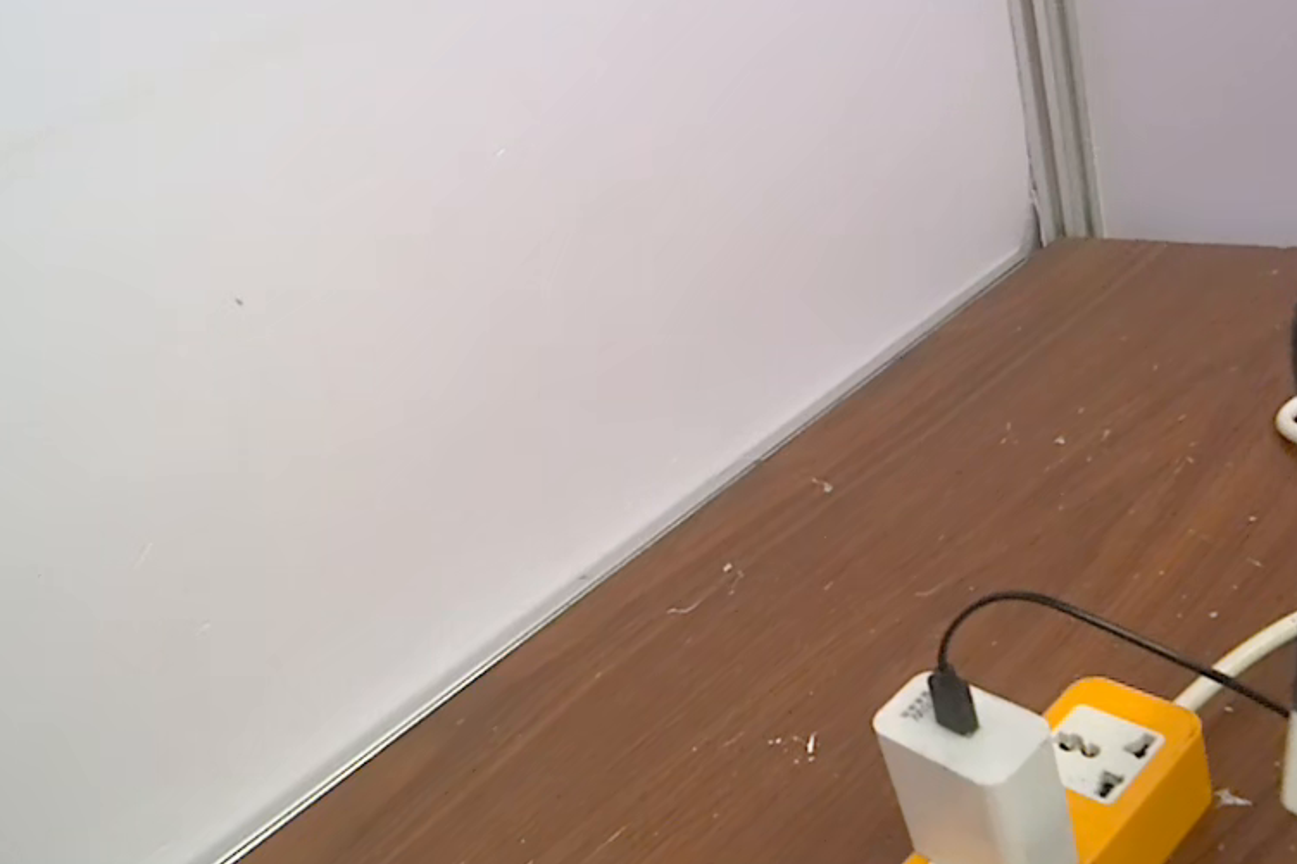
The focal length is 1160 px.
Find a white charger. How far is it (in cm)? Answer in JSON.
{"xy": [977, 782], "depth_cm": 32.1}
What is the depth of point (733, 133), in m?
0.65
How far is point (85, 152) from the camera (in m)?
0.46
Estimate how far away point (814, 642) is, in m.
0.52
